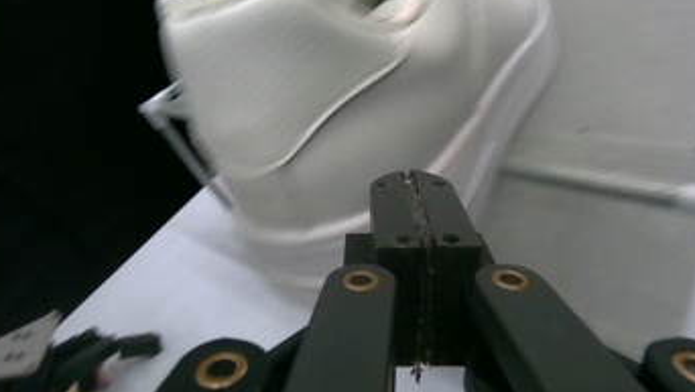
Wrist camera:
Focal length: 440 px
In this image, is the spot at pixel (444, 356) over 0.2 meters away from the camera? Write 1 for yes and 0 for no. 0
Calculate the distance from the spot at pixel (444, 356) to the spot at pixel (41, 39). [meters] Looks like 1.351 meters.
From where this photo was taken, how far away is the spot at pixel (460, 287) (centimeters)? Close to 7.9 centimeters.
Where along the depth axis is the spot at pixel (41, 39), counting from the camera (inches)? I'd say 43.6 inches.
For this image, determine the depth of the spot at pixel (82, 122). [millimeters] Somewhere near 1213 millimeters.
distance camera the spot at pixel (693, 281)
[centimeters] 29.9 centimeters or so.
